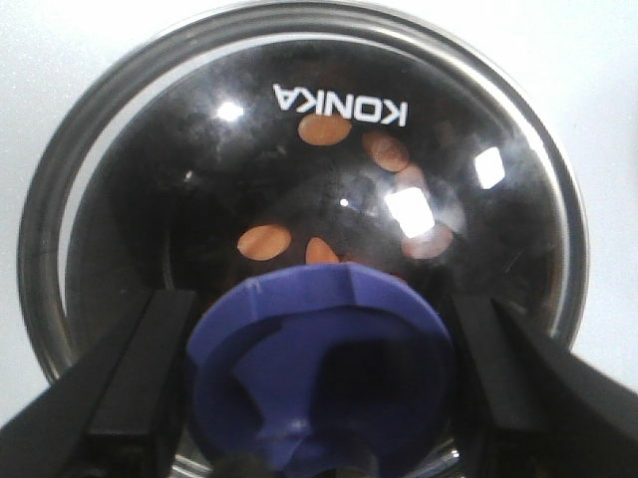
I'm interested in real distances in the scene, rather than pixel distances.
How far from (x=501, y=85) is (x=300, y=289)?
132 mm

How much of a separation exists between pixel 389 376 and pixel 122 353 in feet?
0.162

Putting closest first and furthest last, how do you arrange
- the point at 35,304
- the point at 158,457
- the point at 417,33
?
the point at 158,457, the point at 35,304, the point at 417,33

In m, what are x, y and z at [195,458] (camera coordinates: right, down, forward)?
(-0.041, 0.080, 0.163)

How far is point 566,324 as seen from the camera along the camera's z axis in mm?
185

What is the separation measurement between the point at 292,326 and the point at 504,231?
0.423 ft

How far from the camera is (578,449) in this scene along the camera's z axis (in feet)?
0.231

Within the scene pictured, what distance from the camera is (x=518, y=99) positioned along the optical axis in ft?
0.598

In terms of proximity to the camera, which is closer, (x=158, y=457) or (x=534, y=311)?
(x=158, y=457)

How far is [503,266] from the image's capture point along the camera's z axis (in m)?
0.194

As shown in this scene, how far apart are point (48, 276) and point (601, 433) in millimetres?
157

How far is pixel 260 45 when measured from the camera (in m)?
0.180

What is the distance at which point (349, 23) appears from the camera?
177 millimetres

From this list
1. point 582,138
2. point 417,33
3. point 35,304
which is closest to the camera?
point 35,304

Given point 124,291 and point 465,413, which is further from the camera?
point 124,291

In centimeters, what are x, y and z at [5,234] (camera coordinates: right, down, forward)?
(-15.9, 0.9, 24.9)

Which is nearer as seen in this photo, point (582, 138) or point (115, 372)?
point (115, 372)

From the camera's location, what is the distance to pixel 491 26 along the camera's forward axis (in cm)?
25.4

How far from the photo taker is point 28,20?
0.241 metres

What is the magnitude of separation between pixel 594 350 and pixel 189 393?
253 mm

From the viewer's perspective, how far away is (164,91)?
177 mm

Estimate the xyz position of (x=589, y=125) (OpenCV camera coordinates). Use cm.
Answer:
(14.3, -4.8, 26.1)

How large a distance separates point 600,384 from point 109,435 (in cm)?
7.3
